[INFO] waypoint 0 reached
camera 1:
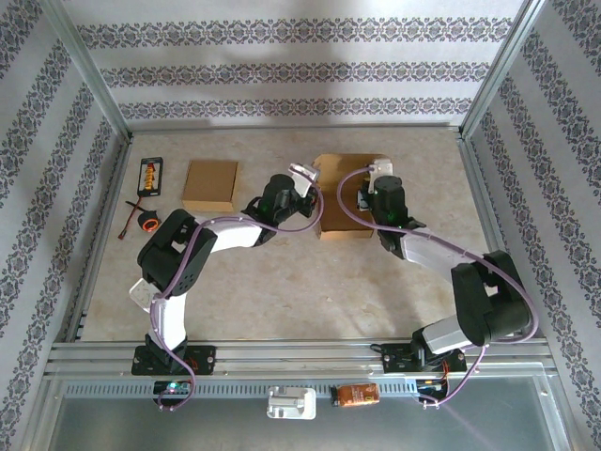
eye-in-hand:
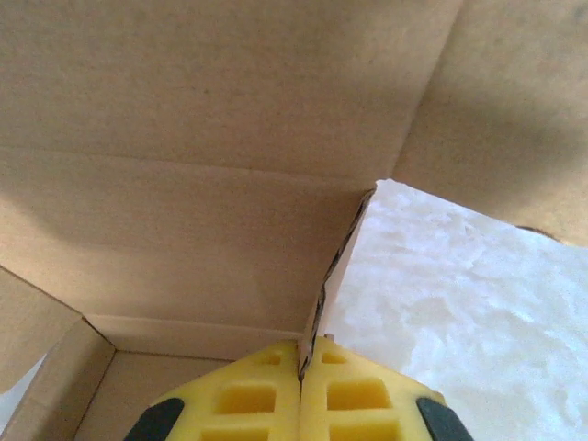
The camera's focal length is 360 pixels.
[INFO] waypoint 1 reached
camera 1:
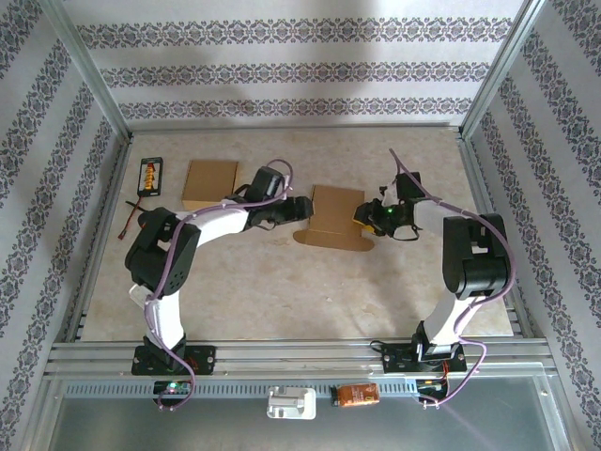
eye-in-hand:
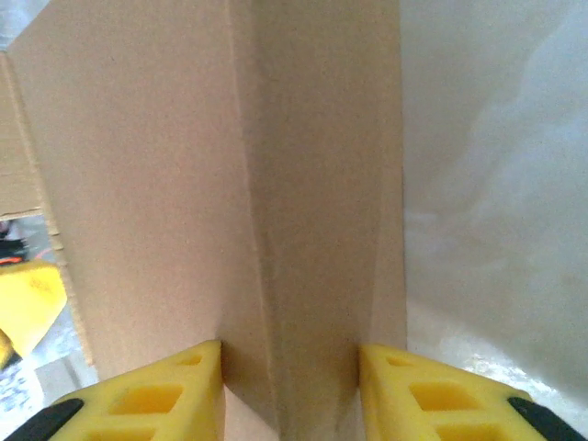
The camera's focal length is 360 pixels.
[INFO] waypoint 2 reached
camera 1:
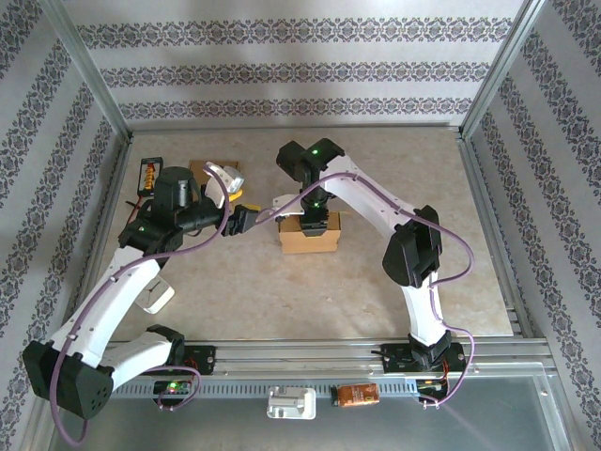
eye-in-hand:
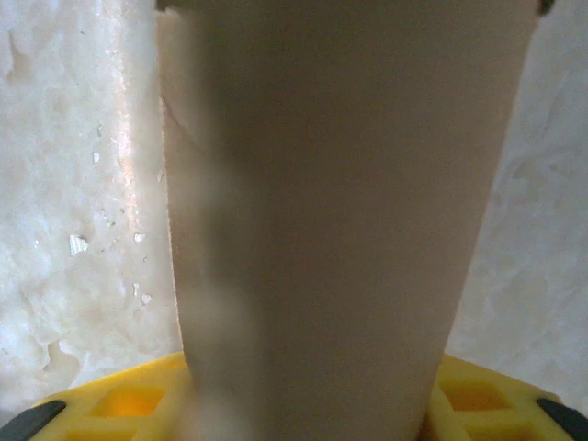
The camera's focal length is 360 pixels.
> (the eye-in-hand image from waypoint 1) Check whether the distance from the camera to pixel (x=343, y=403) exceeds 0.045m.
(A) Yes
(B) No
(A)
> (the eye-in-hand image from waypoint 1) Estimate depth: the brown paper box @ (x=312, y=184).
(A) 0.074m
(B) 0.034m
(A)
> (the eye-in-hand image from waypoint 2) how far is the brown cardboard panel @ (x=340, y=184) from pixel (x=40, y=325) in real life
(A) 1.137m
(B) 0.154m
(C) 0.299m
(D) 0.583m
(C)
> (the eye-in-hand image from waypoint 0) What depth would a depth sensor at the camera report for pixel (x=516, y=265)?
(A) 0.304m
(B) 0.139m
(A)
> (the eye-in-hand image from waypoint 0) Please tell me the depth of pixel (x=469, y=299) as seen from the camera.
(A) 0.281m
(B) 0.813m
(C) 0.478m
(A)
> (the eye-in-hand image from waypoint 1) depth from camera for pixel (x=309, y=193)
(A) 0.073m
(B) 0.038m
(A)
